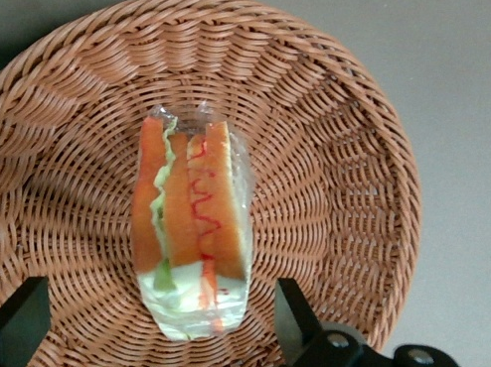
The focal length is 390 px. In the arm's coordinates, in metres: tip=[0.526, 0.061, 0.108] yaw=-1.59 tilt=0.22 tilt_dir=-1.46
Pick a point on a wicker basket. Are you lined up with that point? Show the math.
Wicker basket: at (28, 198)
Going straight down, the gripper lands at: (165, 285)
Offset right in the image ≈ -0.070 m
Offset up in the image ≈ 0.020 m
Image right, in the arm's axes = (cos(yaw), sin(yaw)) = (cos(-1.59), sin(-1.59)) = (-0.019, -1.000)
Image up, in the arm's axes = (-sin(yaw), cos(yaw)) = (1.000, -0.019)
Move = offset right · image right + offset up · image up = -0.070 · (-0.019, -1.000) + 0.020 · (1.000, -0.019) = (0.021, 0.070) m
Goal = tip + move = (0.526, 0.061) + (0.021, 0.070) = (0.547, 0.131) m
Length of the move = √(0.021² + 0.070²) = 0.073 m
Lined up (within 0.02 m)? 0.073 ≥ 0.02, so no
